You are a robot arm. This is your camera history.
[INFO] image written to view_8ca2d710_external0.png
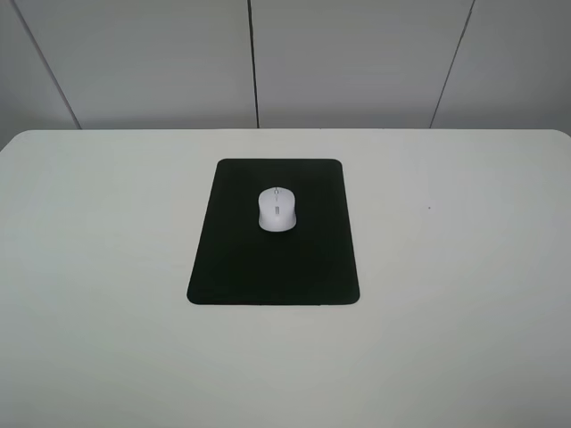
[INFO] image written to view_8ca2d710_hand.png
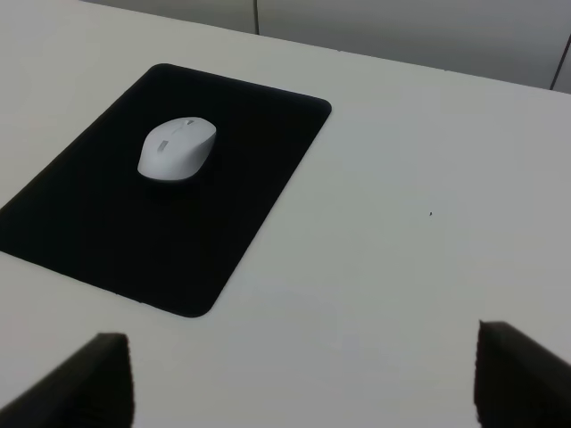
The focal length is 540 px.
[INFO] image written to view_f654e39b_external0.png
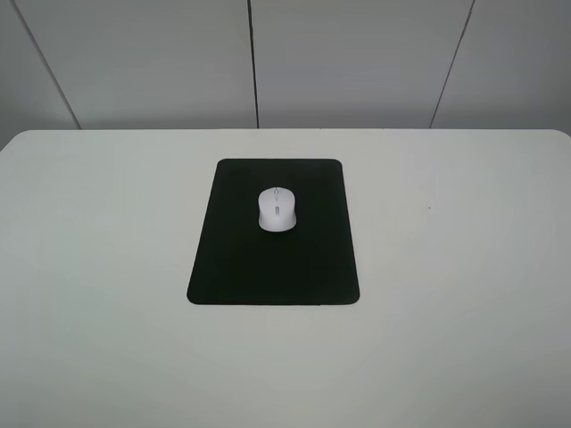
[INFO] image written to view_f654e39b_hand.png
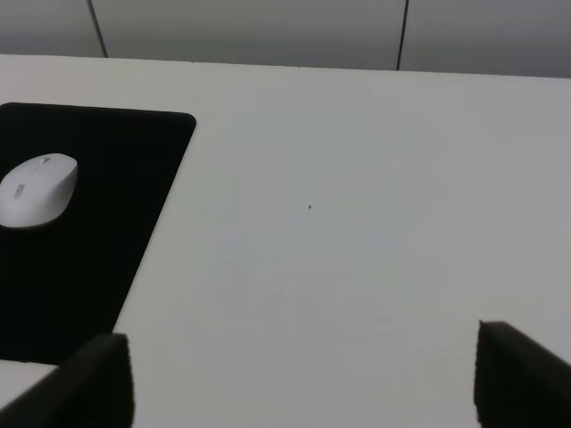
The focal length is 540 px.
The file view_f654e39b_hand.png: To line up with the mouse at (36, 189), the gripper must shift left.
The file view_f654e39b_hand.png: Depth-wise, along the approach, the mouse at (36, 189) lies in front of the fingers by fifteen inches.
